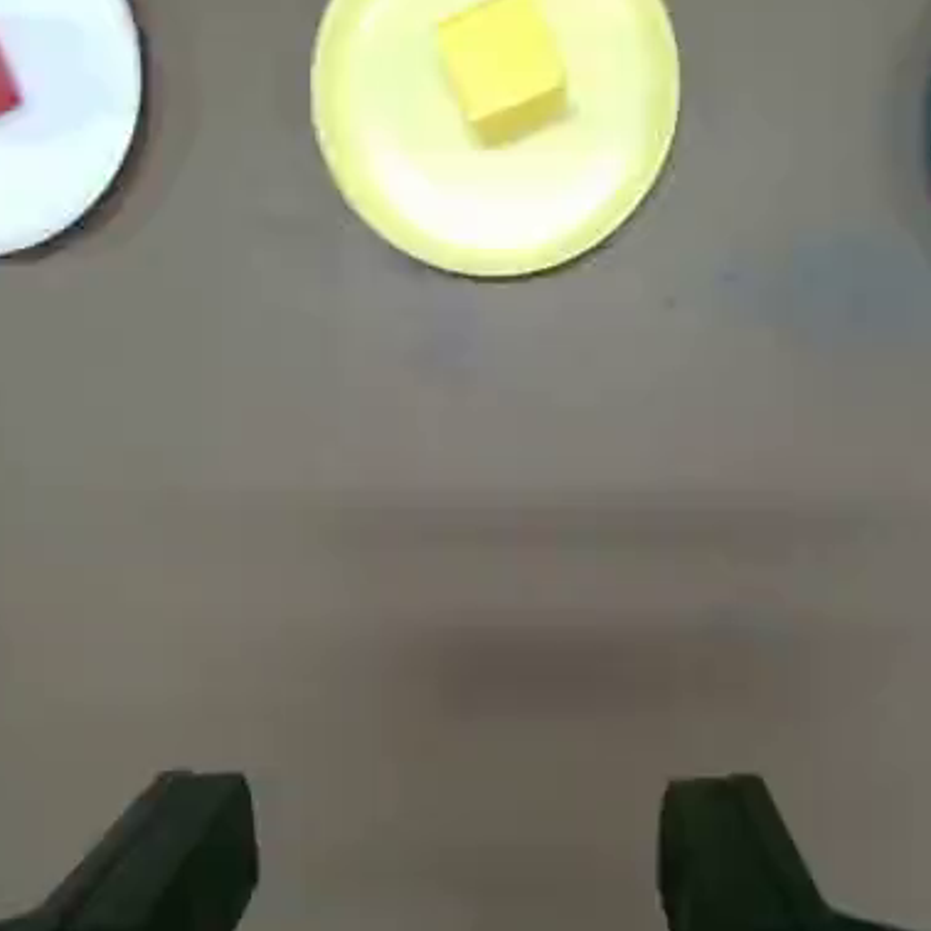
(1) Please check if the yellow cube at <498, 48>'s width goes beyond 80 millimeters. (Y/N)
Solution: N
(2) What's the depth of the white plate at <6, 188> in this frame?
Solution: roughly 499 millimeters
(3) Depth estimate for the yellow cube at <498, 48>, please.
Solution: roughly 443 millimeters
